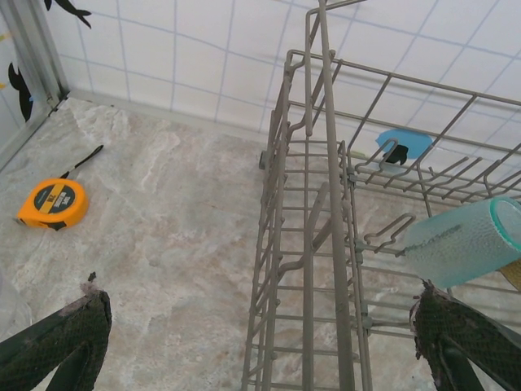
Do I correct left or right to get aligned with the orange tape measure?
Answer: left
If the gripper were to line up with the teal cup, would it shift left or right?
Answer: right
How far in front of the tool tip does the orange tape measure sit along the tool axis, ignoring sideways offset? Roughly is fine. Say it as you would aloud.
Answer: nine inches
